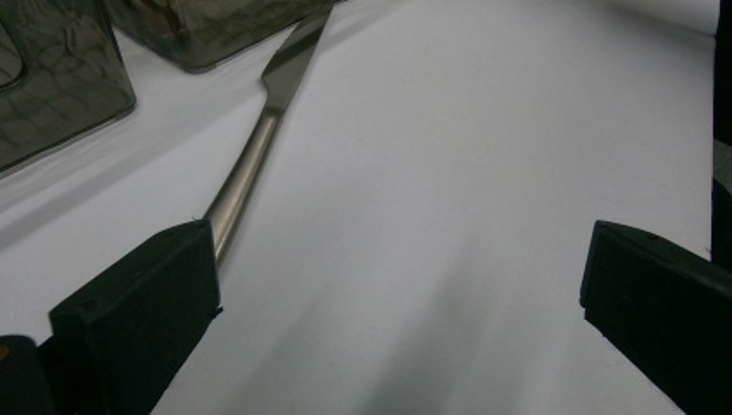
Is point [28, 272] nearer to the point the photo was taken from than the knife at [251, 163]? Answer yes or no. yes
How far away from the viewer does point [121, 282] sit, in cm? 6.3 centimetres
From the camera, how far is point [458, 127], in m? 0.212 metres
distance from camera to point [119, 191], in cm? 15.1 centimetres
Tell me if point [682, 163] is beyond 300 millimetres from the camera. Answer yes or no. no
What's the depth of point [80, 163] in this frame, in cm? 15.5 centimetres
